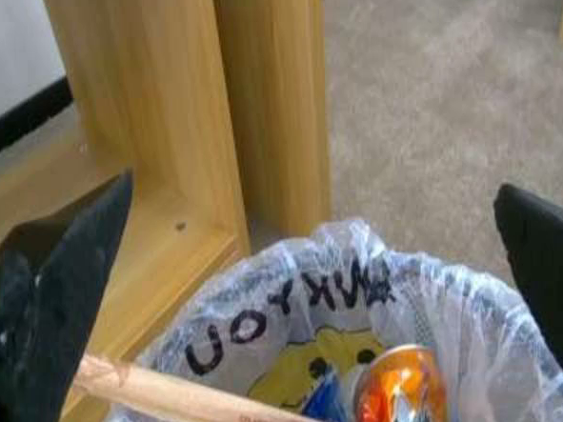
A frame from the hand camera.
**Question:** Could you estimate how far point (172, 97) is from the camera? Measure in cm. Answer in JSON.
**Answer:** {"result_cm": 56}

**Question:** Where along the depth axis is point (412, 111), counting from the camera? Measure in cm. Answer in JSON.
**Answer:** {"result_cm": 92}

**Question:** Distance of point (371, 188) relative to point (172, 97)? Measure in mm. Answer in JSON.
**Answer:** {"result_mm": 385}

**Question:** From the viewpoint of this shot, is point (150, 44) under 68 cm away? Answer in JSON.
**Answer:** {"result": true}

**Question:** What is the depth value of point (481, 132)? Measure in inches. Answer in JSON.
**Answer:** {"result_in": 33}

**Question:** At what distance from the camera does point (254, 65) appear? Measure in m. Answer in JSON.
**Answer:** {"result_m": 0.61}

